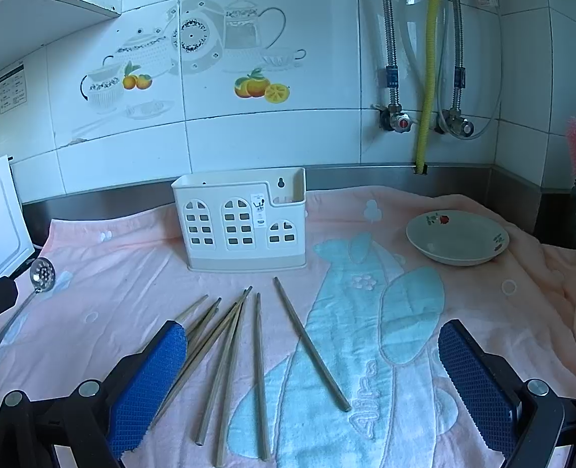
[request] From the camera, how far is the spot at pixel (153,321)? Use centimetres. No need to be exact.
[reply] I'd estimate 38 cm.
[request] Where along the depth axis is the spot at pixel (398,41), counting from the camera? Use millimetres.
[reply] 477 mm, roughly.
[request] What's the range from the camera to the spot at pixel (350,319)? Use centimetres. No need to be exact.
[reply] Looks like 37 cm.
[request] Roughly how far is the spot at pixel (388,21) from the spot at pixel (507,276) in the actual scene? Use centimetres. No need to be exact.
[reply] Around 46 cm.
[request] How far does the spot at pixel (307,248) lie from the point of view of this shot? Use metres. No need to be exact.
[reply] Its depth is about 0.53 m.
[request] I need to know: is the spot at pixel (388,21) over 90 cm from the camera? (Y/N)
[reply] N
